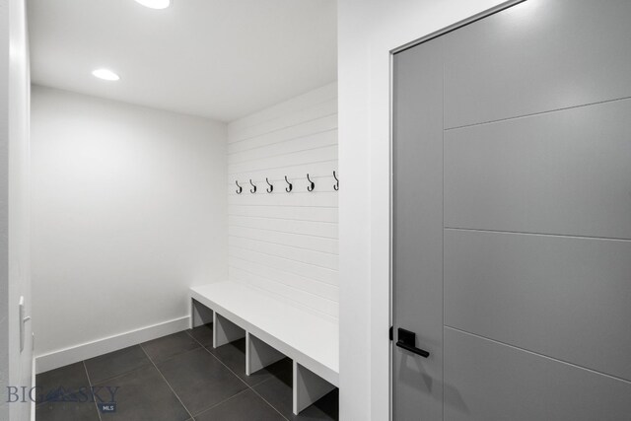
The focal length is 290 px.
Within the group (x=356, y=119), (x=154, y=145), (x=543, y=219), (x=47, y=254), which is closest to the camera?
(x=543, y=219)

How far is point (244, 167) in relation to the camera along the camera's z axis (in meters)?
3.65

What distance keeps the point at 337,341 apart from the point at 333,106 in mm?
1968

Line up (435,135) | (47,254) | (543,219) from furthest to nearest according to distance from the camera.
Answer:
(47,254), (435,135), (543,219)

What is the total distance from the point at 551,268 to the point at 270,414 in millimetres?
2142

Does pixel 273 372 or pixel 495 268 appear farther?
pixel 273 372

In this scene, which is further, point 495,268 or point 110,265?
point 110,265

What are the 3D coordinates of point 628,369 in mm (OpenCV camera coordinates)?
(845, 428, 780)

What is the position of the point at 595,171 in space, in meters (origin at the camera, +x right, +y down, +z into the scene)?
(0.80, -0.11, 0.83)

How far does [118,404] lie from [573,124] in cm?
322

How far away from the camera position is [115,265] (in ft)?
10.1

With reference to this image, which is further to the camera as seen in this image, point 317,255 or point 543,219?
point 317,255

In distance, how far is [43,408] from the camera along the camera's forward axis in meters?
2.23

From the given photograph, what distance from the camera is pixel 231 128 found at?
3881 mm

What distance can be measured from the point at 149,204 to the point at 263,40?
91.1 inches

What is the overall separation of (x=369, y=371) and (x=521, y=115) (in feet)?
3.99

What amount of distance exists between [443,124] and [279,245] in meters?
2.32

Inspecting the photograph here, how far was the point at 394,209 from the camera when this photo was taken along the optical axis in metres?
1.26

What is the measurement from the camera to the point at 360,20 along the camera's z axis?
138 centimetres

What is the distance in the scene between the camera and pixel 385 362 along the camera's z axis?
1.28 m

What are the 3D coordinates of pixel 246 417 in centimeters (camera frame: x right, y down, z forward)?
(-51, 153, 214)

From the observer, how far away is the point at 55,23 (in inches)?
67.2

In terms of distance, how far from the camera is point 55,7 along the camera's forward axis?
1.57 metres
